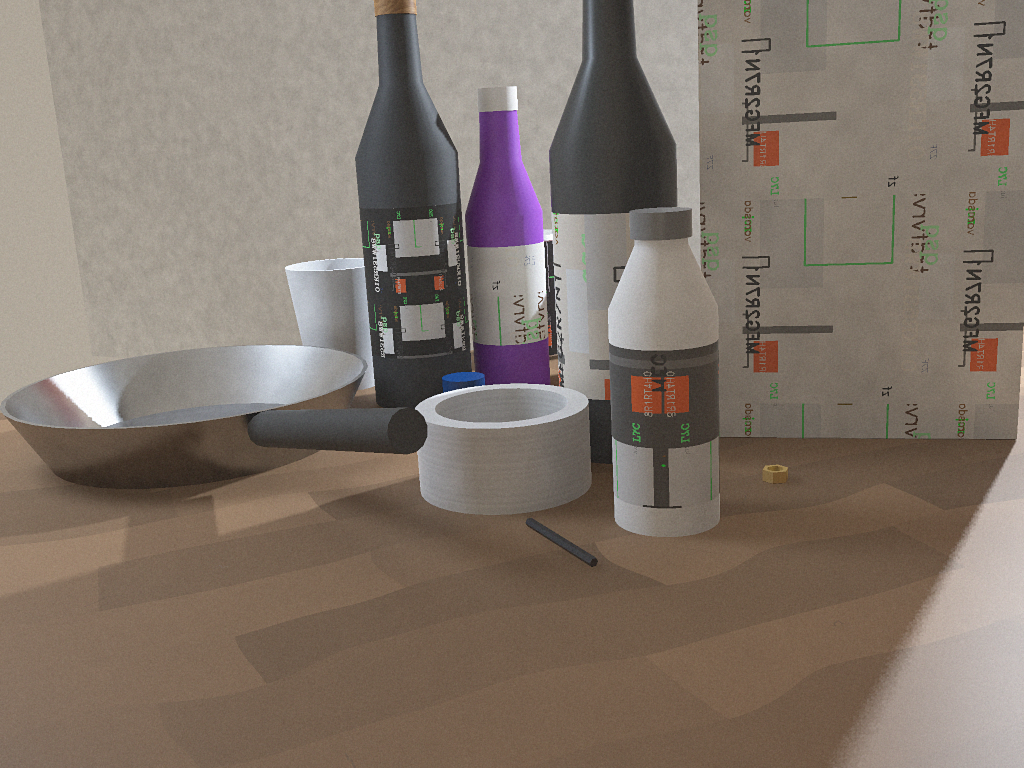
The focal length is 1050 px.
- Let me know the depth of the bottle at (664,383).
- 50.0 cm.
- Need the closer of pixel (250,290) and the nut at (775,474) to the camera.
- The nut at (775,474).
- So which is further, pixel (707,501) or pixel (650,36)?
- Pixel (650,36).
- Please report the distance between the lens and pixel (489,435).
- 55.1 cm.
